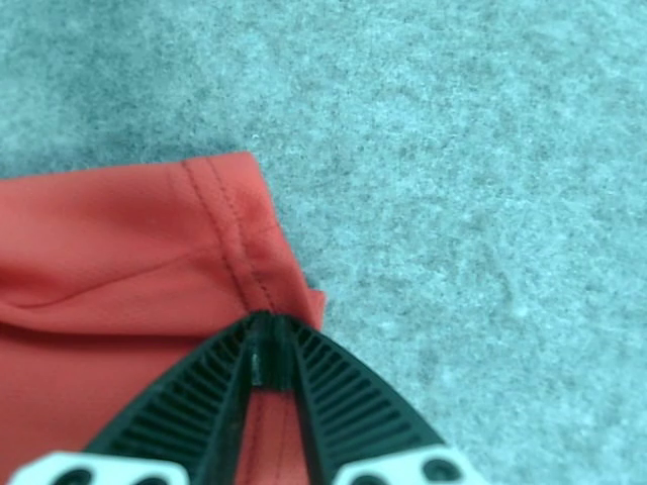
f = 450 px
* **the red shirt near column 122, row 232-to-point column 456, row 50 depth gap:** 1.4 in
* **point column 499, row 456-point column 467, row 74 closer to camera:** Point column 499, row 456
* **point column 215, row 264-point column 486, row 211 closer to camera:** Point column 215, row 264
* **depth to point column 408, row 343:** 5.4 in
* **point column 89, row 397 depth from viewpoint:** 4.7 in
